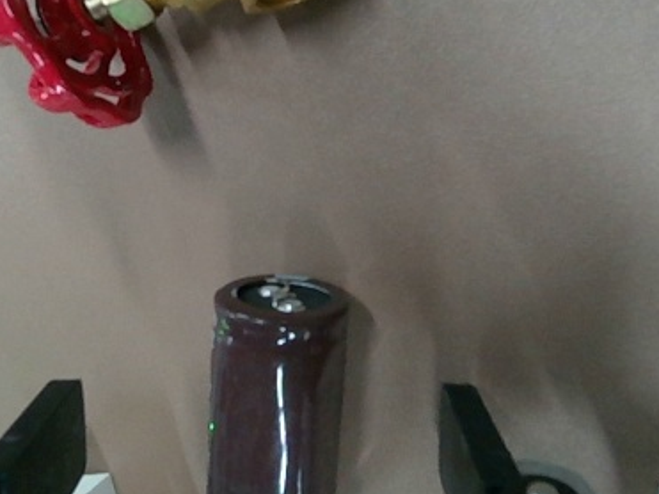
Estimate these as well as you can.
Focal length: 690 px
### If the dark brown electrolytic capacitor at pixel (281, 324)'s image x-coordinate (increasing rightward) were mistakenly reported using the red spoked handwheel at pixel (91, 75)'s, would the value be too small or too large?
Too small

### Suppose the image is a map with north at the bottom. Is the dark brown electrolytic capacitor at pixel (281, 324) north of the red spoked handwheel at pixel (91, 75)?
Yes

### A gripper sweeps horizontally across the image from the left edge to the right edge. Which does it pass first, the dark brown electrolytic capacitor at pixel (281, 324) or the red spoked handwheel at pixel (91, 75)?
The red spoked handwheel

